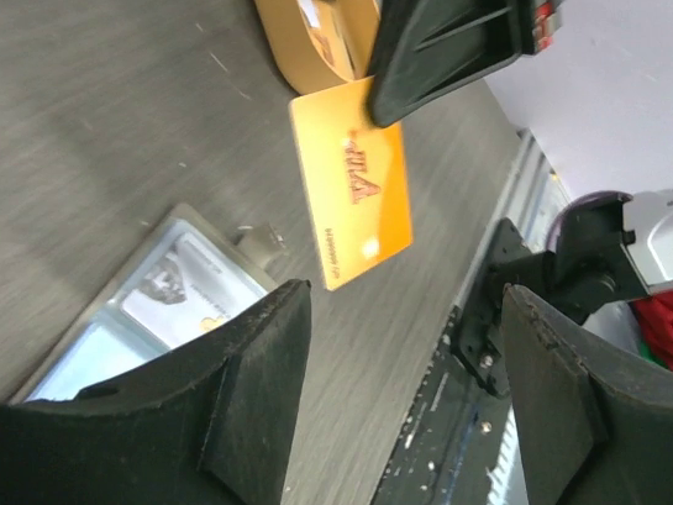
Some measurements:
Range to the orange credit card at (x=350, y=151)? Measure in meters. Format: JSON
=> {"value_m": 0.220}
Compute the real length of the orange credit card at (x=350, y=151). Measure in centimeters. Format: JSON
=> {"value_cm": 8.2}
